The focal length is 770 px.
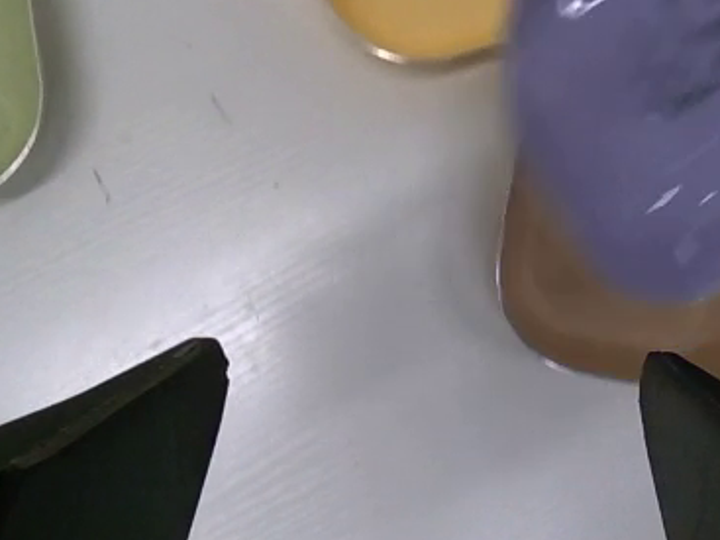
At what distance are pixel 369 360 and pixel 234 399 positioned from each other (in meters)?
0.07

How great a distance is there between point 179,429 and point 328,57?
0.884 ft

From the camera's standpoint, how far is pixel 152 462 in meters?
0.12

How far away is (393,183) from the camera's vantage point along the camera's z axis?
0.37m

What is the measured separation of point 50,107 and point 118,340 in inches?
4.35

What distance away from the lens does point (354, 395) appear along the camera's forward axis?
0.37 m

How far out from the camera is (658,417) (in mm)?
131

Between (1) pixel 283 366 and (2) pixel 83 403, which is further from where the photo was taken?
(1) pixel 283 366

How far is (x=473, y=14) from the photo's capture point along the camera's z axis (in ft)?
1.22

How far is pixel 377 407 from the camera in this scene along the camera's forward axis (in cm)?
36.9

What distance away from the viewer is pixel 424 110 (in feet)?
1.22

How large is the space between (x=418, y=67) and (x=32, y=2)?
0.583 feet

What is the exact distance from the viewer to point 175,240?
36.9cm

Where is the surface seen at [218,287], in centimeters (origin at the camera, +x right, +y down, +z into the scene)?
(-6.4, 0.8, 36.9)

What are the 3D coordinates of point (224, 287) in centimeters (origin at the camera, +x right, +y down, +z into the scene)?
(-6.2, 0.8, 36.9)

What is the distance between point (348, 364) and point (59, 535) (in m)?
0.27

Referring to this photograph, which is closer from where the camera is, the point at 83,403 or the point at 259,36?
the point at 83,403

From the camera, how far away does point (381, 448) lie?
369 millimetres

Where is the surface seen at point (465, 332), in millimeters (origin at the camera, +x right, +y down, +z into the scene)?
(52, 30, 370)

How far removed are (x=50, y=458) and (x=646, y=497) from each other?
0.34 meters

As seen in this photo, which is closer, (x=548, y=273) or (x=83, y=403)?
(x=83, y=403)
